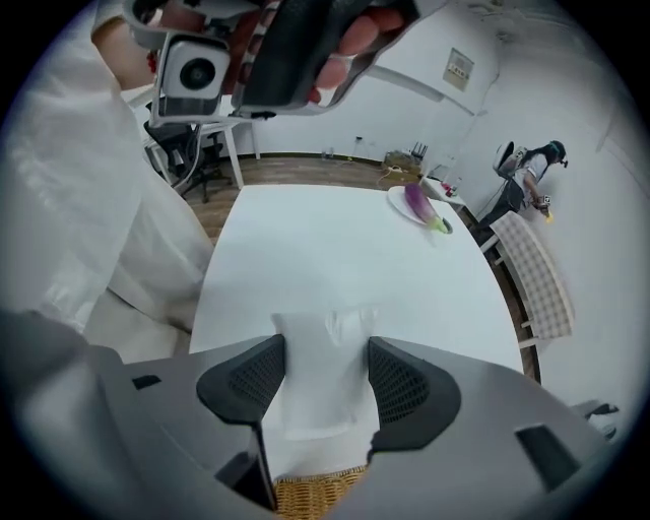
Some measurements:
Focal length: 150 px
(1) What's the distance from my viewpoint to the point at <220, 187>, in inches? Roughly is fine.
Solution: 60 in
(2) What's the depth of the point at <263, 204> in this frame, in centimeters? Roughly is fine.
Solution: 29 cm
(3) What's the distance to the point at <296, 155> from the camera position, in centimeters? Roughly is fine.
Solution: 204 cm
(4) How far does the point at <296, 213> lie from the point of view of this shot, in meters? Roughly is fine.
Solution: 0.28 m
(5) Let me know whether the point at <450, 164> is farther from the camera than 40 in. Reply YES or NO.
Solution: YES
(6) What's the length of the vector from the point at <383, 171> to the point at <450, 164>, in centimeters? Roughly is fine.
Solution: 101 cm
